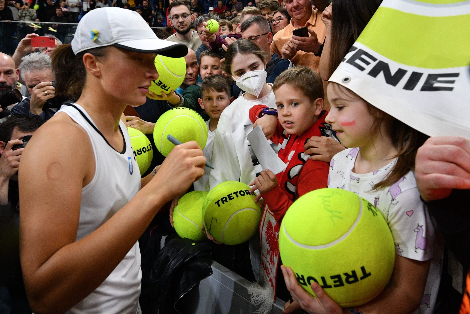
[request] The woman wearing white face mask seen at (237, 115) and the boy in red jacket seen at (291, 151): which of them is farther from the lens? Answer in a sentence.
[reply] The woman wearing white face mask sits farther back.
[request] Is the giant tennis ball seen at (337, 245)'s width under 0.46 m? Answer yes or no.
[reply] yes
